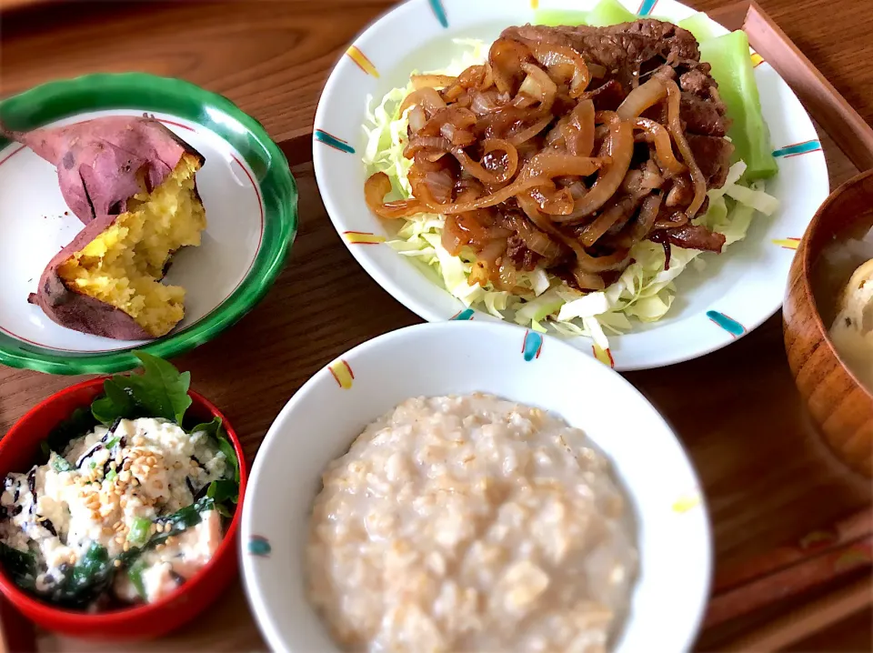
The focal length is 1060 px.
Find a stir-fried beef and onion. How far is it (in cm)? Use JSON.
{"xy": [566, 151], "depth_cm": 40.2}
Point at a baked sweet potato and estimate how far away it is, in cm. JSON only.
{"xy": [126, 262], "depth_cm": 40.1}
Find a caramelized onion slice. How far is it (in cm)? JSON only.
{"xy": [684, 148], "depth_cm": 40.1}
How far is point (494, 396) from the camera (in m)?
0.370
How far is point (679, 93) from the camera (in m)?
0.412
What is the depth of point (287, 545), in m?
0.334
